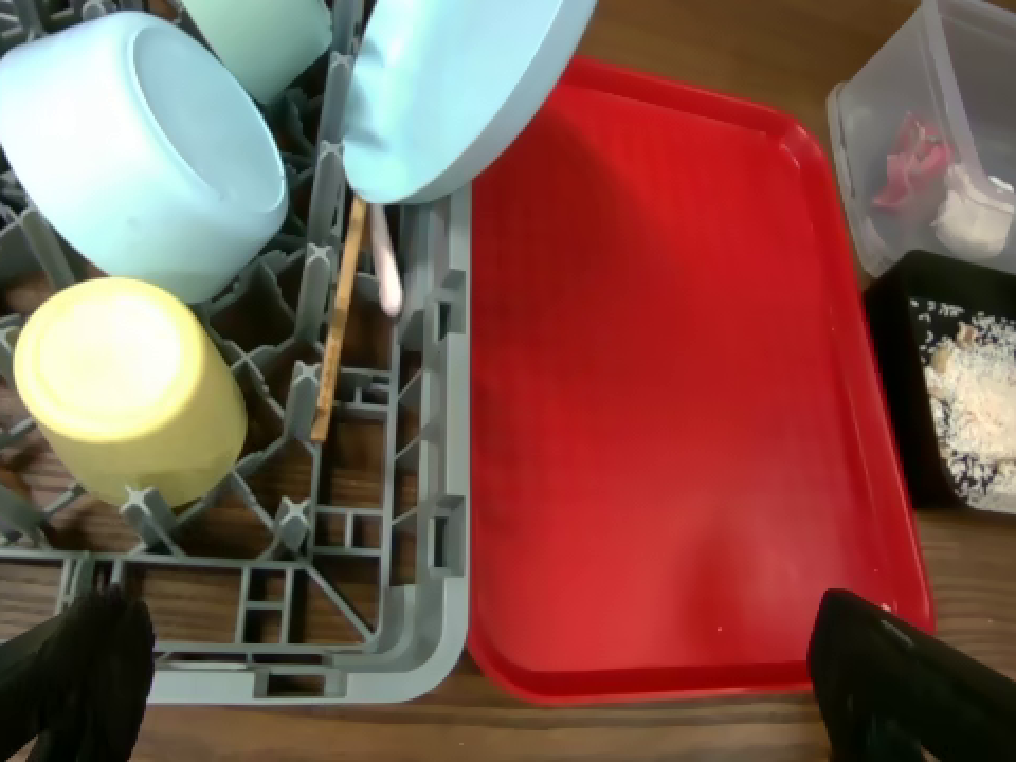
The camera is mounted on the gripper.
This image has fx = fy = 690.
| the yellow cup at pixel (130, 392) width | 2.3 inches |
